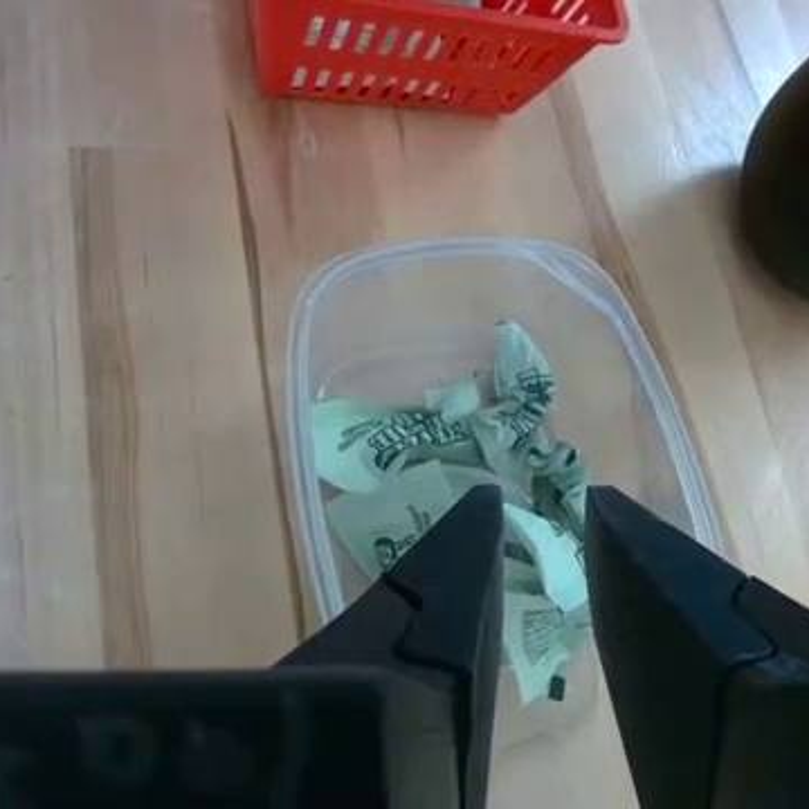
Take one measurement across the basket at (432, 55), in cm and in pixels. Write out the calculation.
Physical size ≈ 9.6 cm
Edges: (257, 57), (580, 57)
Size in pixels = 580 - 257 = 323 px
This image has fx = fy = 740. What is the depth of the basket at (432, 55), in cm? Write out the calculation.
Distance from the camera = focal length × physical size / size in pixels = 740 × 9.6 / 323 = 22.0 cm
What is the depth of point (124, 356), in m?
0.190
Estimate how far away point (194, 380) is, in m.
0.195
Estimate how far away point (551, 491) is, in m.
0.202
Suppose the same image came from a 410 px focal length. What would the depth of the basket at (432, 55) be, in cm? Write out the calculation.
Distance from the camera = focal length × physical size / size in pixels = 410 × 9.6 / 323 = 12.2 cm
